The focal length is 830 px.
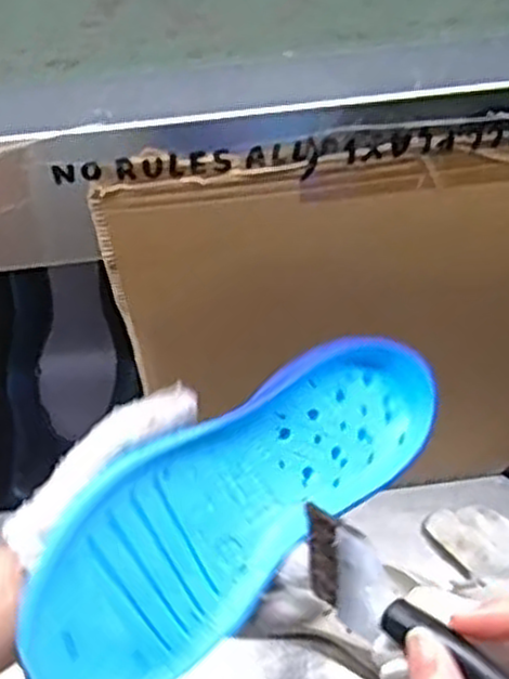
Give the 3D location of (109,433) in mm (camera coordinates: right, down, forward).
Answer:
(-72, 47, 406)

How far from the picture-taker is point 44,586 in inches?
13.71

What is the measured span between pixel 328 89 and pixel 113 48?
0.120m

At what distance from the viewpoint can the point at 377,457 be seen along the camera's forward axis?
0.458m

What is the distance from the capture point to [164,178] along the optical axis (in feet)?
1.443

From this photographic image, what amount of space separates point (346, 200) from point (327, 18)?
0.100 m

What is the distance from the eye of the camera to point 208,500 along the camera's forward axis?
0.405m

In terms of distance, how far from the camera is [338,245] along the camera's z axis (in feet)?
1.597

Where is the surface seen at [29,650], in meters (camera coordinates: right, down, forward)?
(-0.095, 0.131, 0.337)

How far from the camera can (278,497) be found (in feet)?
1.392

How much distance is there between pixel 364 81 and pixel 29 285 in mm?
553

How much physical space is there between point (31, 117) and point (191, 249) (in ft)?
0.370

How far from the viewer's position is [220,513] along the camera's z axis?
0.408 meters

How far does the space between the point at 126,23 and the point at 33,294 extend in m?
0.471

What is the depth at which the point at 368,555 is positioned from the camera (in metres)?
0.328

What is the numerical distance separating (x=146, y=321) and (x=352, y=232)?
0.451 feet

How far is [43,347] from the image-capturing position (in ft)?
2.820

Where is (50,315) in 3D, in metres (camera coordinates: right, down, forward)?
(-0.216, -0.023, 0.868)
